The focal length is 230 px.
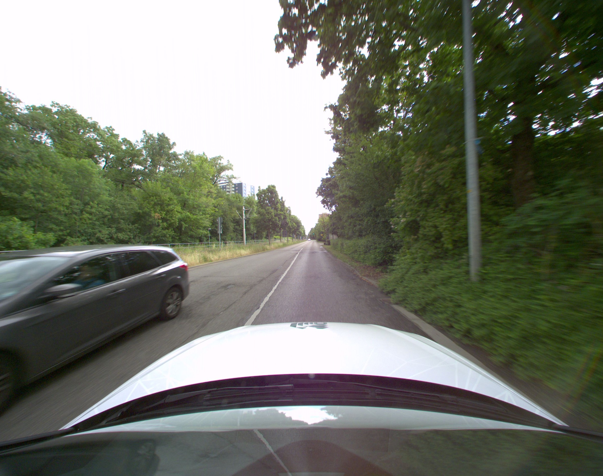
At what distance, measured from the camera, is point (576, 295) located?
2.46m

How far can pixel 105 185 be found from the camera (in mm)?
30244

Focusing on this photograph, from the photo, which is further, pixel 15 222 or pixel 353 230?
pixel 15 222

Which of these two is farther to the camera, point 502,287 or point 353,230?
point 353,230

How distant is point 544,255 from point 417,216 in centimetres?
221

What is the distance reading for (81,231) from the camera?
24.9 m

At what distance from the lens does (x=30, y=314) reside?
2.27 meters

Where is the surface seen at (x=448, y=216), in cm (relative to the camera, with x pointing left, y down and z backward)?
(-335, -47, -528)

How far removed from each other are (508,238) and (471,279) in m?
0.87

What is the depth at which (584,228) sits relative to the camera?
287 centimetres

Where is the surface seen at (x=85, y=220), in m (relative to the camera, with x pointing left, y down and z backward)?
(27.06, -1.93, -27.73)

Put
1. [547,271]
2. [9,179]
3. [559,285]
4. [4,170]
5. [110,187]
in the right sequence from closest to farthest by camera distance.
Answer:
[559,285], [547,271], [9,179], [4,170], [110,187]

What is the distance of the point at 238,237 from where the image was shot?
206ft

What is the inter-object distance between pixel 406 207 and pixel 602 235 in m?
3.50

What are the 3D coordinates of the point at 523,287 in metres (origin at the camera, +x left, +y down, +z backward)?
(-3.00, 0.69, -3.11)

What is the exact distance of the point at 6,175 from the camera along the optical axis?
2278cm

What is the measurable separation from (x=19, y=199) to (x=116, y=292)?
101 feet

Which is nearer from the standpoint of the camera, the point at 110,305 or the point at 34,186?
the point at 110,305

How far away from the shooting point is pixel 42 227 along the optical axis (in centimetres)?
2502

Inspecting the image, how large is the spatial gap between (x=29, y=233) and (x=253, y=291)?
1092 inches

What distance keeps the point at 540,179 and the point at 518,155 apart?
868mm

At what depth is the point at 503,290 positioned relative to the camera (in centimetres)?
330

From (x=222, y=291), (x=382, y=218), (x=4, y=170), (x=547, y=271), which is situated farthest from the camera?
(x=4, y=170)
